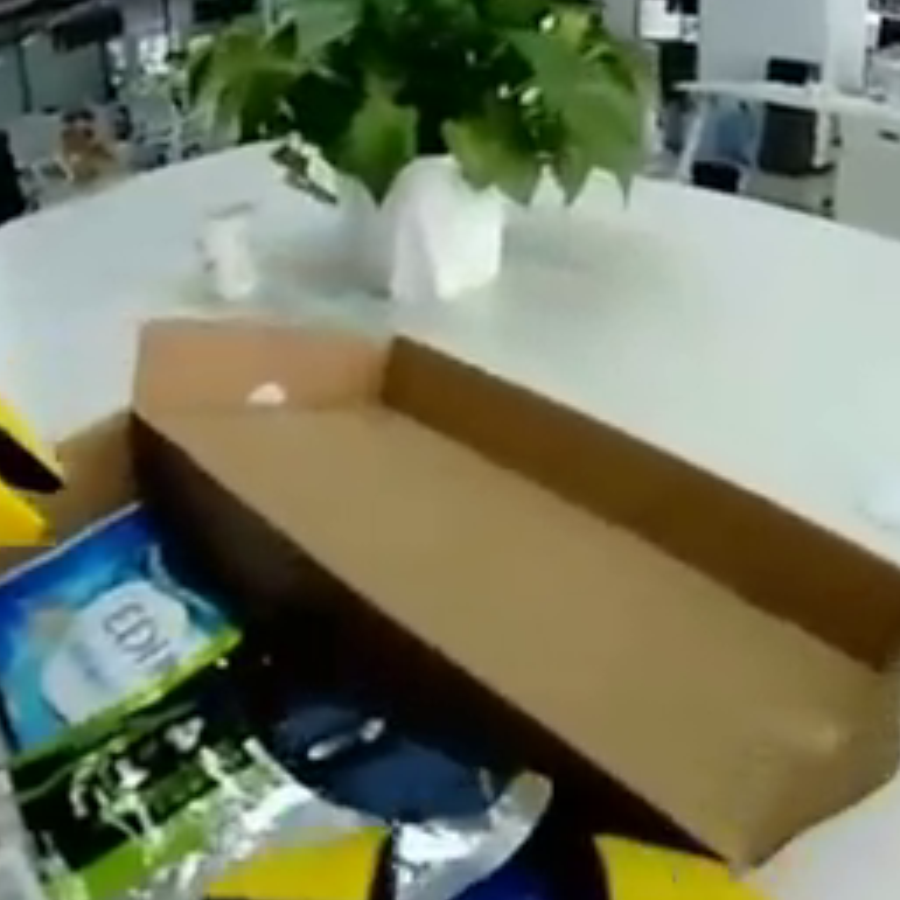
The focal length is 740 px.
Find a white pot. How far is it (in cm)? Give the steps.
Pixel: (428, 243)
Edge pixels: (351, 244), (506, 213)
Apparent span = √((506 − 351)² + (244 − 213)²) = 158 px
Real span ≈ 13.7 cm
Distance from the camera = focal length × real span ÷ apparent span = 740 × 13.7 ÷ 158 = 64.2 cm
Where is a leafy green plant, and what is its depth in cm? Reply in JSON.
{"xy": [397, 64], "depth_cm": 46.6}
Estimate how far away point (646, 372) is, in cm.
49.3
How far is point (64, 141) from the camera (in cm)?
428.5
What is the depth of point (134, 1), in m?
4.694
